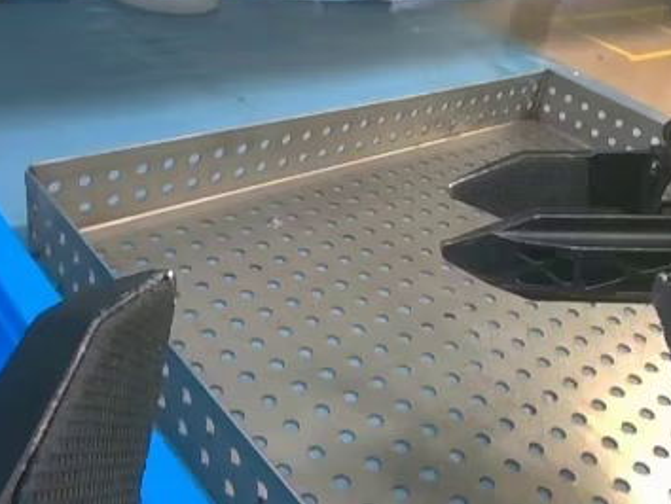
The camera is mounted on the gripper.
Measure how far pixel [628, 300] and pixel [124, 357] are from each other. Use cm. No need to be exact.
20
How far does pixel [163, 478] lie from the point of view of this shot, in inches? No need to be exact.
8
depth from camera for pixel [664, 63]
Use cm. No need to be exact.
77
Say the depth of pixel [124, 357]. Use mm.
86
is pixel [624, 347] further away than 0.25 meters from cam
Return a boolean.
True
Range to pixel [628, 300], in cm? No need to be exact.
24
